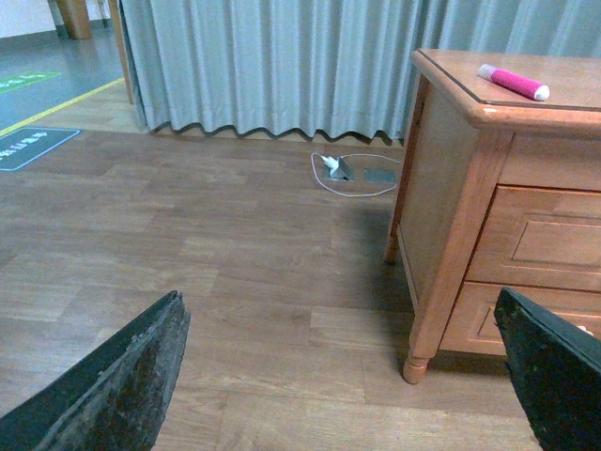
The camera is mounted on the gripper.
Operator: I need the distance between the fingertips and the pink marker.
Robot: The gap is 41.4 cm.
